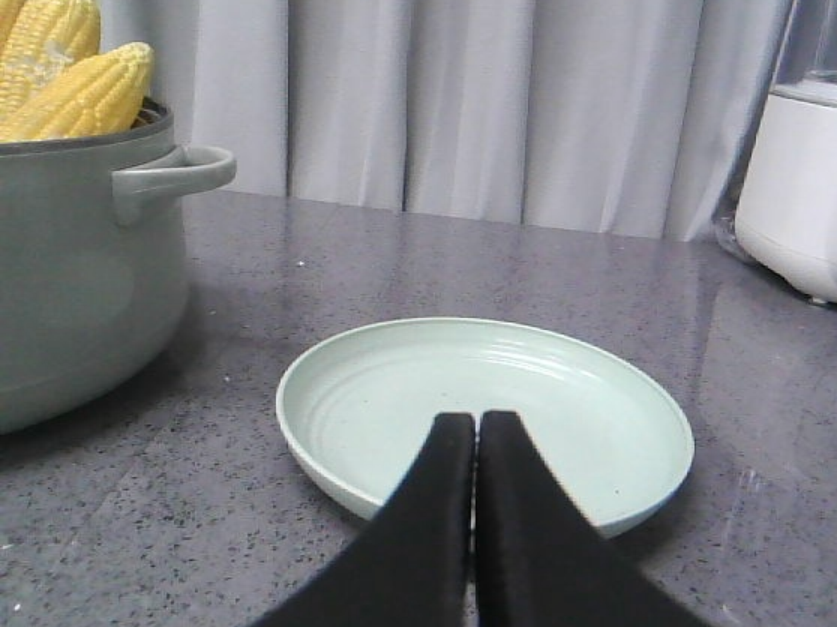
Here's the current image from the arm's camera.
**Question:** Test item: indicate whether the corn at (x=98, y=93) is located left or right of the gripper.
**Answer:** left

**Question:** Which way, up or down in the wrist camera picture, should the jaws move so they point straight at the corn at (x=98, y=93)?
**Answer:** up

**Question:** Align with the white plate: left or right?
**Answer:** left

